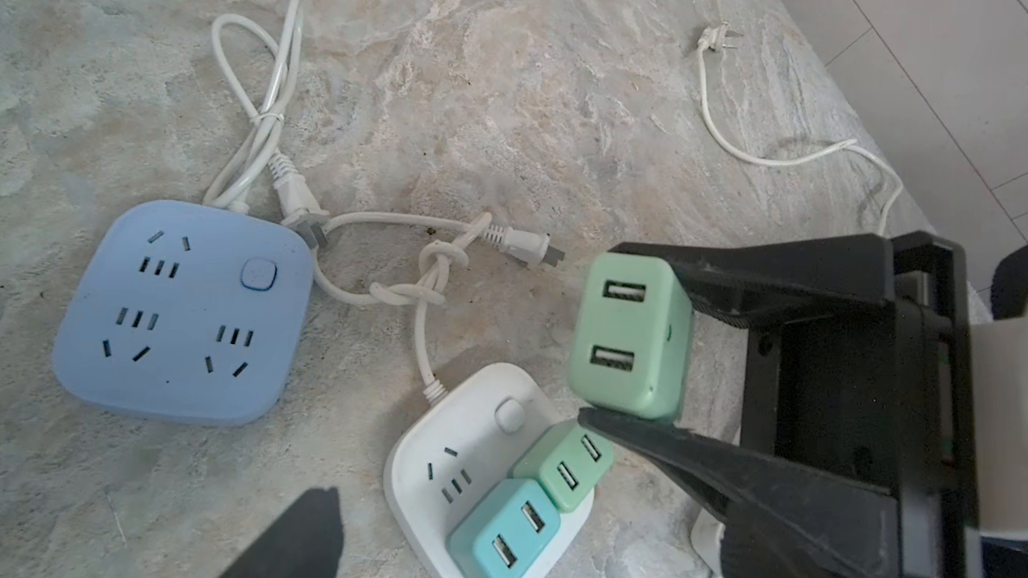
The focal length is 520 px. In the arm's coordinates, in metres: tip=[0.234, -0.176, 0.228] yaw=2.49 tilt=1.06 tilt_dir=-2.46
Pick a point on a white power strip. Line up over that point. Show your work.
White power strip: at (460, 448)
Spot straight below the gripper: (356, 545)
Gap right in the image ≈ 0.043 m
Gap up in the image ≈ 0.041 m
Image right, in the arm's axes = (cos(yaw), sin(yaw)) = (cos(2.49), sin(2.49)) = (-0.795, 0.606)
Image up, in the arm's axes = (-sin(yaw), cos(yaw)) = (-0.606, -0.795)
Move = gap right * image right + gap up * image up = 0.043 * (-0.795, 0.606) + 0.041 * (-0.606, -0.795) = (-0.059, -0.007) m
Goal = tip + move = (0.234, -0.176) + (-0.059, -0.007) = (0.175, -0.183) m
Distance to move = sqrt((-0.059)^2 + (-0.007)^2) = 0.059 m
Lined up already (within 0.02 m)? 0.059 >= 0.02, so no
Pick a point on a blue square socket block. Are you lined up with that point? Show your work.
Blue square socket block: at (178, 334)
Spot straight below the gripper: (356, 545)
Gap right in the image ≈ -0.100 m
Gap up in the image ≈ 0.082 m
Image right, in the arm's axes = (cos(yaw), sin(yaw)) = (cos(2.49), sin(2.49)) = (-0.795, 0.606)
Image up, in the arm's axes = (-sin(yaw), cos(yaw)) = (-0.606, -0.795)
Move = gap right * image right + gap up * image up = -0.100 * (-0.795, 0.606) + 0.082 * (-0.606, -0.795) = (0.030, -0.126) m
Goal = tip + move = (0.234, -0.176) + (0.030, -0.126) = (0.264, -0.302) m
Distance to move = sqrt(0.030^2 + (-0.126)^2) = 0.130 m
Lined up (within 0.02 m)? 0.130 >= 0.02, so no
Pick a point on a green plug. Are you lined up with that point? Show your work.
Green plug: at (569, 458)
Spot straight below the gripper: (356, 545)
Gap right in the image ≈ 0.085 m
Gap up in the image ≈ 0.032 m
Image right, in the arm's axes = (cos(yaw), sin(yaw)) = (cos(2.49), sin(2.49)) = (-0.795, 0.606)
Image up, in the arm's axes = (-sin(yaw), cos(yaw)) = (-0.606, -0.795)
Move = gap right * image right + gap up * image up = 0.085 * (-0.795, 0.606) + 0.032 * (-0.606, -0.795) = (-0.087, 0.026) m
Goal = tip + move = (0.234, -0.176) + (-0.087, 0.026) = (0.147, -0.150) m
Distance to move = sqrt((-0.087)^2 + 0.026^2) = 0.091 m
Lined up (within 0.02 m)? 0.091 >= 0.02, so no
